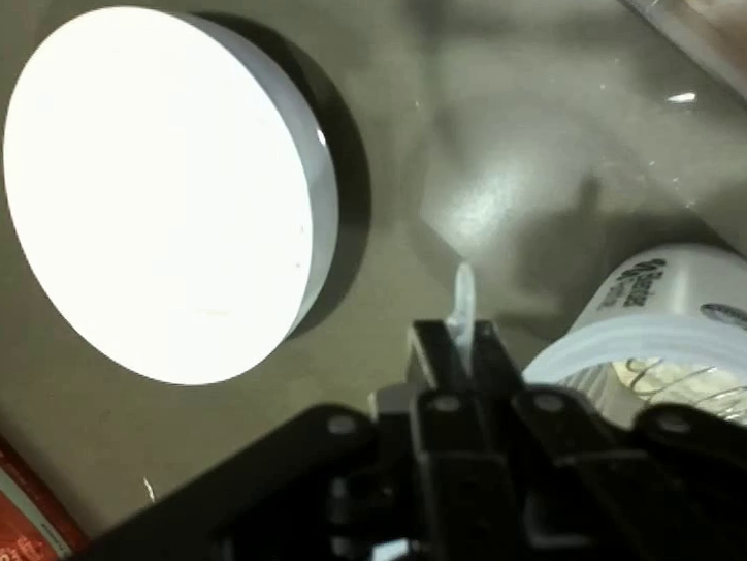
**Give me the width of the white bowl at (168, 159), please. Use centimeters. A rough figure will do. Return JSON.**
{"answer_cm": 16}

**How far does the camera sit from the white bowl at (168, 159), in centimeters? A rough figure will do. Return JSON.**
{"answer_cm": 32}

